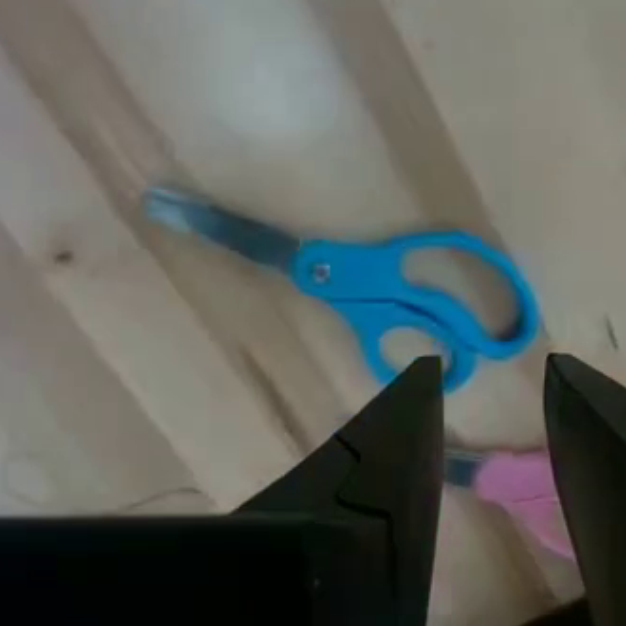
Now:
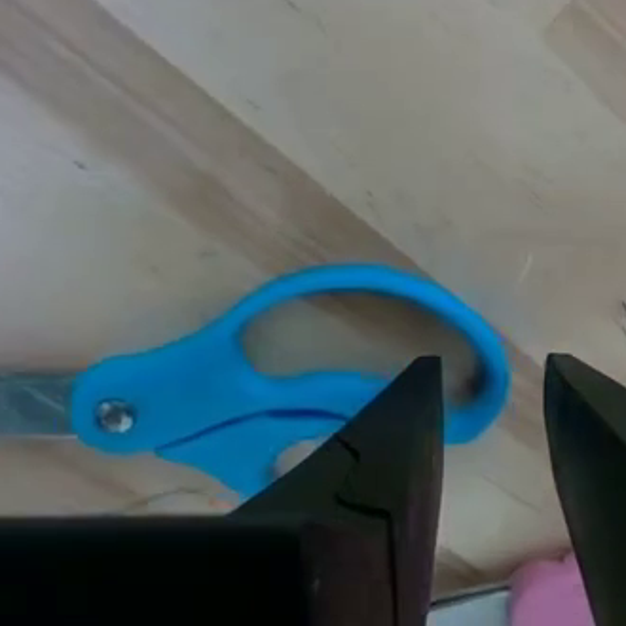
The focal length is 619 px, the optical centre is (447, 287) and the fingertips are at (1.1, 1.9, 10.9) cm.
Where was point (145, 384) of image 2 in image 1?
[341, 261]
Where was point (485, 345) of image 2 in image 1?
[528, 307]
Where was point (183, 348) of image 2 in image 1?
[369, 250]
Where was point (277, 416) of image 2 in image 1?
[401, 307]
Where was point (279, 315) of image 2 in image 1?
[426, 251]
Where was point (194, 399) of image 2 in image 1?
[365, 278]
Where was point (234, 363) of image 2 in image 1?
[392, 268]
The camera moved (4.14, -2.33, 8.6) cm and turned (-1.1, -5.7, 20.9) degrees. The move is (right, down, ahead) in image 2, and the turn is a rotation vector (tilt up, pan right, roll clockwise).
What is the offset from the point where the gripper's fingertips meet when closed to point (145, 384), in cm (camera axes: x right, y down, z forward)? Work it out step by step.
Same point in image 1: (341, 261)
Lens distortion: small
Corrected for the turn = (341, 261) rotated by (1.1, 5.7, -20.9) degrees = (398, 278)
Parallax in x = 398 - 145 = 253 px
Pixels from centre = 398 - 447 = -49 px
Depth = (focal length * move right - pixels from centre * move ahead) / parallax = (619 * 4.14 - (-49) * 8.6) / 253 = (2562.66 - (-421.4)) / 253 = 2984.06 / 253 = 11.8 cm
Right of the camera = (x - centre x) * depth / focal length = (145 - 447) * 11.8 / 619 = -5.8 cm
Down from the camera = (y - centre y) * depth / focal length = (384 - 287) * 11.8 / 619 = 1.8 cm
Offset = (right, down, depth) - fingertips = (-5.8, 1.8, 11.8) - (1.1, 1.9, 10.9) = (-6.9, -0.1, 0.9) cm
Would closing now pinch that exact spot? no
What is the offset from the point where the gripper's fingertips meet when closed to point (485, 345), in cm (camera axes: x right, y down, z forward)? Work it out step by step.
Same point in image 1: (528, 307)
Lens distortion: small
Corrected for the turn = (528, 307) rotated by (1.1, 5.7, -20.9) degrees = (590, 254)
Parallax in x = 590 - 485 = 105 px
Pixels from centre = 590 - 447 = 143 px
Depth = (focal length * move right - pixels from centre * move ahead) / parallax = (619 * 4.14 - 143 * 8.6) / 105 = (2562.66 - 1229.8) / 105 = 1332.86 / 105 = 12.7 cm
Right of the camera = (x - centre x) * depth / focal length = (485 - 447) * 12.7 / 619 = 0.8 cm
Down from the camera = (y - centre y) * depth / focal length = (345 - 287) * 12.7 / 619 = 1.2 cm
Offset = (right, down, depth) - fingertips = (0.8, 1.2, 12.7) - (1.1, 1.9, 10.9) = (-0.3, -0.7, 1.8) cm
Would closing now pinch that exact spot? no
